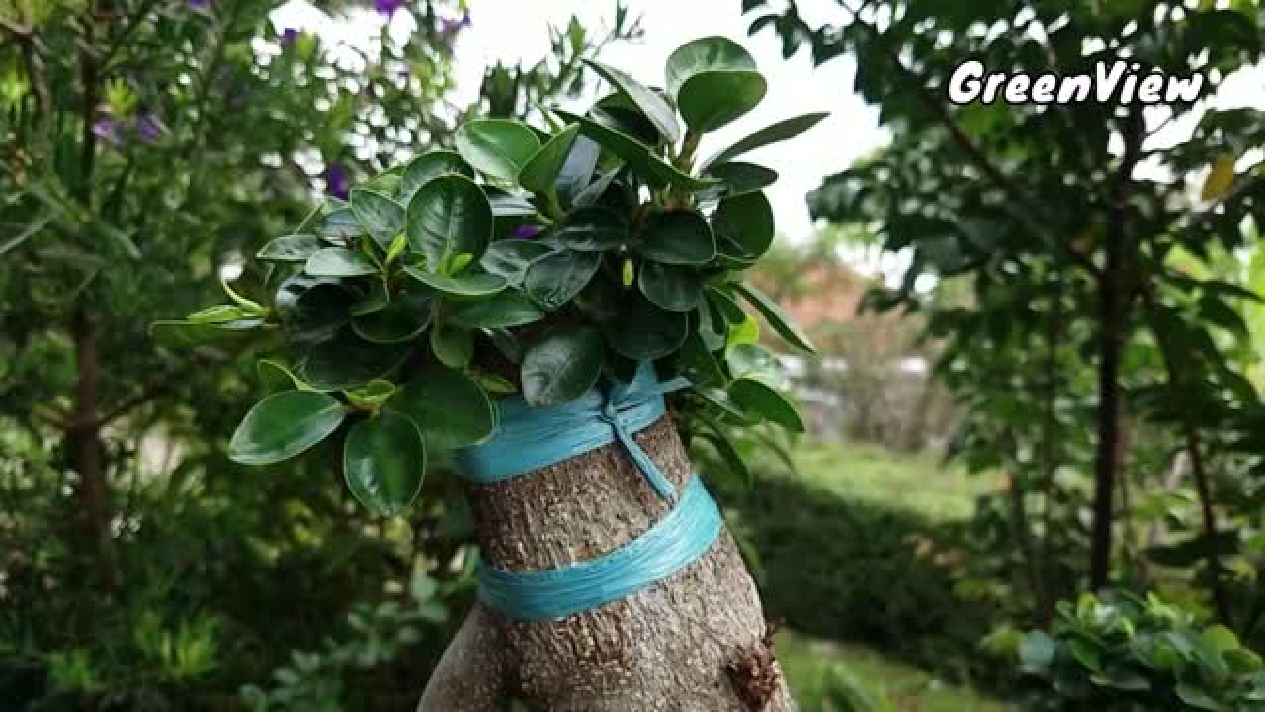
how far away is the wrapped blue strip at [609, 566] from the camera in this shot The distance from the camera to the wrapped blue strip at [609, 566] is 84.5 centimeters.
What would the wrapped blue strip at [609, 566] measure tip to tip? End to end, the wrapped blue strip at [609, 566] spans about 11.9 centimeters.
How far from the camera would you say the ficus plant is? The range from the camera to the ficus plant is 81.5 centimeters.
